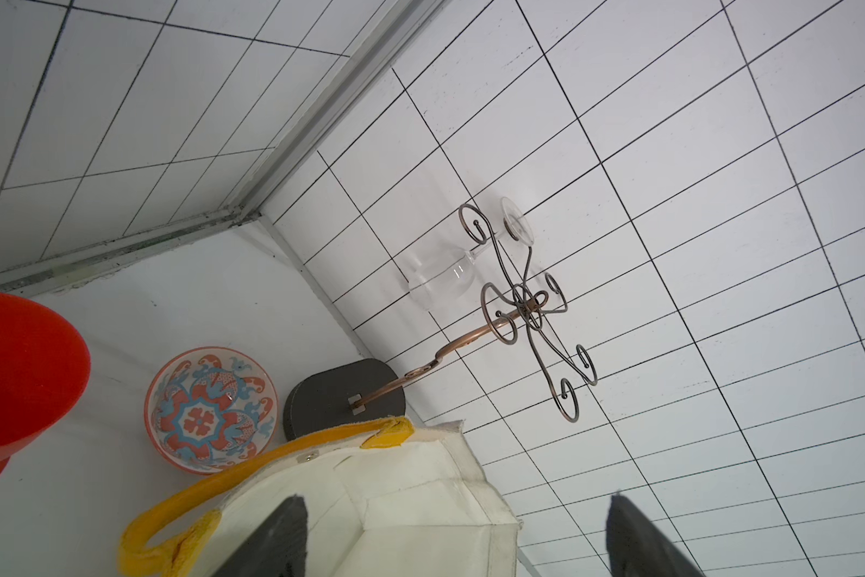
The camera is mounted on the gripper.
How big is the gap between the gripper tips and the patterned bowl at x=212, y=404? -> About 16.1 in.
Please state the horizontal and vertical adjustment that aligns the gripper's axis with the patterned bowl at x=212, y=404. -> 10.4 in to the left; 7.3 in down.
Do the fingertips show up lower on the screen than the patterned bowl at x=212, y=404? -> Yes.
